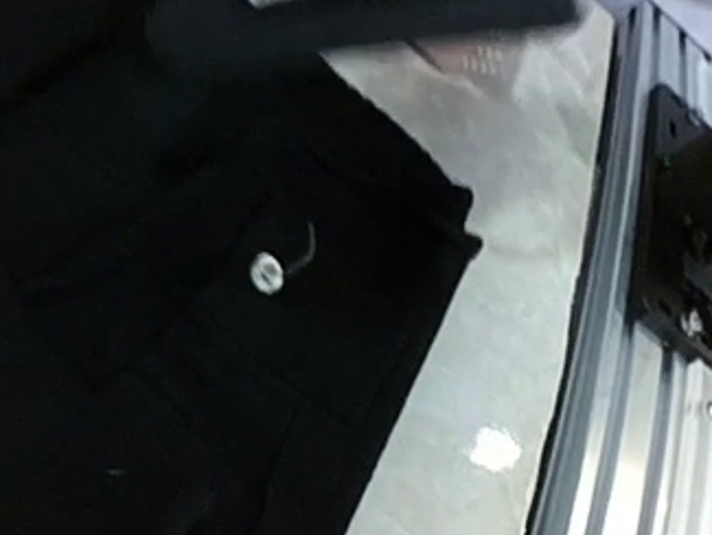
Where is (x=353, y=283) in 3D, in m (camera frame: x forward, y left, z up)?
(0.263, 0.001, -0.006)

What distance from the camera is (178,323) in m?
0.222

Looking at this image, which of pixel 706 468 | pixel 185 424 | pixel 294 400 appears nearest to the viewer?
pixel 185 424

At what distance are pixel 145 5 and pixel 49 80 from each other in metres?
0.052

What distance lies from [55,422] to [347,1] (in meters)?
0.136

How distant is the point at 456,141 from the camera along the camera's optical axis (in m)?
0.339

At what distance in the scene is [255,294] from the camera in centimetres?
23.9

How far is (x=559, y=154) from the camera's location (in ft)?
1.229

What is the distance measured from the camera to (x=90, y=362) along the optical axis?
204 mm

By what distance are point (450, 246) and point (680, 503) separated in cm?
16.1

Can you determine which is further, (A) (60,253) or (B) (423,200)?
(B) (423,200)

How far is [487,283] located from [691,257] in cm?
14.0

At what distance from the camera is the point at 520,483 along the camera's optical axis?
26.9 centimetres

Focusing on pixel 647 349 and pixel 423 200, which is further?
pixel 647 349

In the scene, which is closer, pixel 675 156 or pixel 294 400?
pixel 294 400

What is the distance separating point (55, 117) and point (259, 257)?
0.084 metres

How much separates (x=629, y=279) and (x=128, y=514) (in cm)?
26.5

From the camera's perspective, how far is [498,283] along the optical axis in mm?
310

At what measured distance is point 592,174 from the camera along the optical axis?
1.251 ft

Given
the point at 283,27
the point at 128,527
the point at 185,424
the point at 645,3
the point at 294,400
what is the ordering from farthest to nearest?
the point at 645,3, the point at 294,400, the point at 185,424, the point at 128,527, the point at 283,27

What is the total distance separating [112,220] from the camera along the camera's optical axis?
0.746 ft

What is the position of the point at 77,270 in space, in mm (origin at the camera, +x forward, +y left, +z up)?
(213, 83, -1)

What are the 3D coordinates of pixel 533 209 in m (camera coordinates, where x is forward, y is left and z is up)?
(0.344, -0.083, 0.027)
